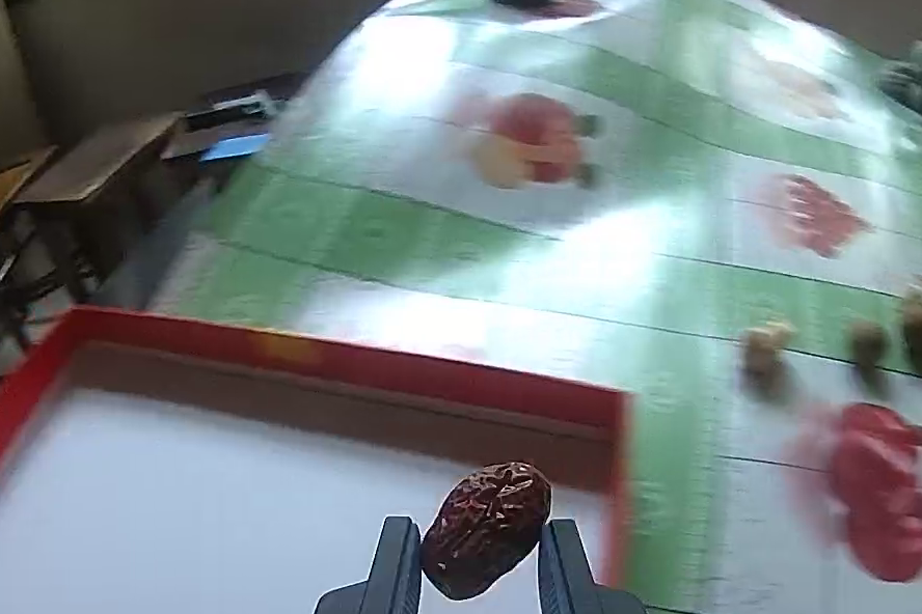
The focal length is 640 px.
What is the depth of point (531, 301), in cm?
30.5
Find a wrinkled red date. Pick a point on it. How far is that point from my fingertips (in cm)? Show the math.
Where the fingertips would meet: at (475, 556), depth ≈ 13.1 cm
Wrinkled red date: at (492, 514), depth ≈ 11.9 cm
Ahead = object depth - fingertip depth = 11.9 - 13.1 = -1.2 cm
Right of the fingertips ≈ 0.3 cm
Down from the fingertips ≈ -1.1 cm
Total distance = √(ahead² + right² + down²) = √((-1.2)² + 0.3² + (-1.1)²) = 1.7 cm
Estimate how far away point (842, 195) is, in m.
0.362
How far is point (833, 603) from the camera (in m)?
0.192
